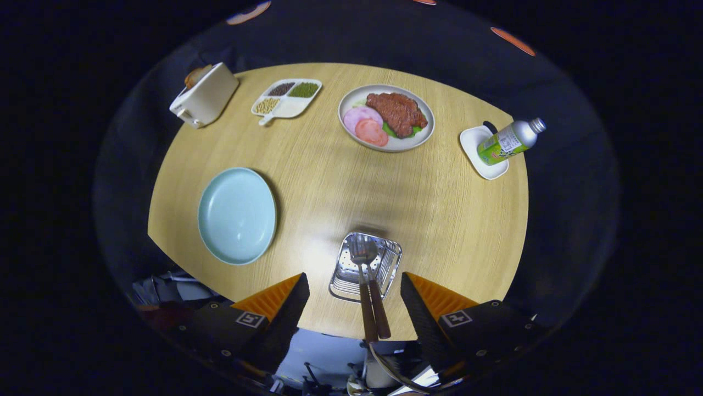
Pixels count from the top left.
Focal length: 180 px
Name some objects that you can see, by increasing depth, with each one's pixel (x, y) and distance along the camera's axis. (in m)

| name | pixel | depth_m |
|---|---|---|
| light blue plate | [236, 215] | 0.297 |
| cooked meat steak | [399, 116] | 0.304 |
| cooked meat steak | [420, 120] | 0.308 |
| tomato slice | [367, 130] | 0.314 |
| white divided dish | [470, 139] | 0.323 |
| white oval plate | [357, 95] | 0.327 |
| white divided dish | [287, 107] | 0.328 |

